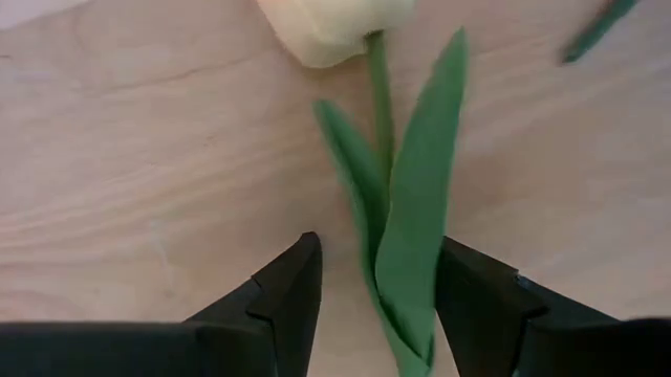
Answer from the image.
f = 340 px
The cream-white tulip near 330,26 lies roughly 7 centimeters from the fingertips.
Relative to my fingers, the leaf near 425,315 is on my right.
